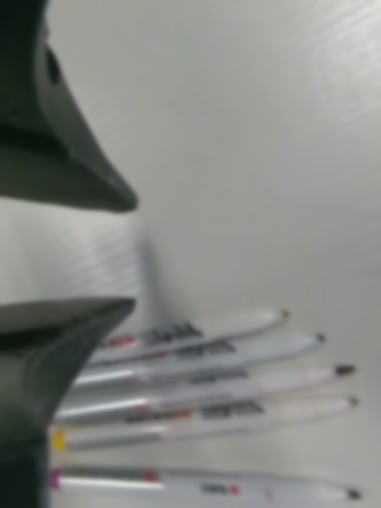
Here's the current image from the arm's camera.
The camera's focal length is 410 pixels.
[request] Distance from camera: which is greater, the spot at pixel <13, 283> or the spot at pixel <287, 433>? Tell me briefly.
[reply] The spot at pixel <13, 283>, I'd say.
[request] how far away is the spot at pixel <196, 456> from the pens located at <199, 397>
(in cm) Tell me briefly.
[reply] Close to 2.9 cm.
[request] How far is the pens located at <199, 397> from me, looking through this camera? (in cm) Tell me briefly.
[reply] That's 16.0 cm.
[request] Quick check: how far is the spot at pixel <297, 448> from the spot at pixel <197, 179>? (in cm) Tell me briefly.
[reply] Roughly 11.2 cm in a straight line.
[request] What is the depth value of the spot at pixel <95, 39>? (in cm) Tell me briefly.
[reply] Estimated at 18.0 cm.
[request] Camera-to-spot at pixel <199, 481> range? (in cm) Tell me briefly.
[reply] Around 16.1 cm.
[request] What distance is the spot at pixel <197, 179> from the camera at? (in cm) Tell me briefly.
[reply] The camera is 16.7 cm from the spot at pixel <197, 179>.
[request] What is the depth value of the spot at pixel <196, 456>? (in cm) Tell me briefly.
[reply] That's 16.7 cm.
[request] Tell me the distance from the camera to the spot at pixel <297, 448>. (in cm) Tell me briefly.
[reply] The spot at pixel <297, 448> sits about 15.5 cm away.
